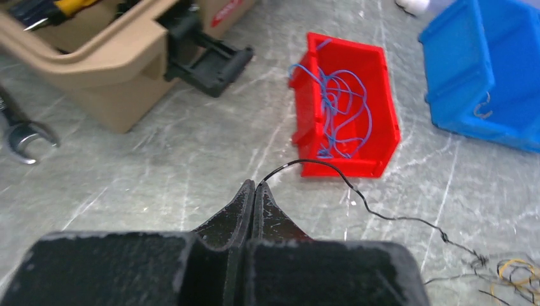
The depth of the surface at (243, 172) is 35.6 cm.
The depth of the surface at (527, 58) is 47.6 cm.
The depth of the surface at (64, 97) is 31.4 cm.
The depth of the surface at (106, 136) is 31.7 cm.
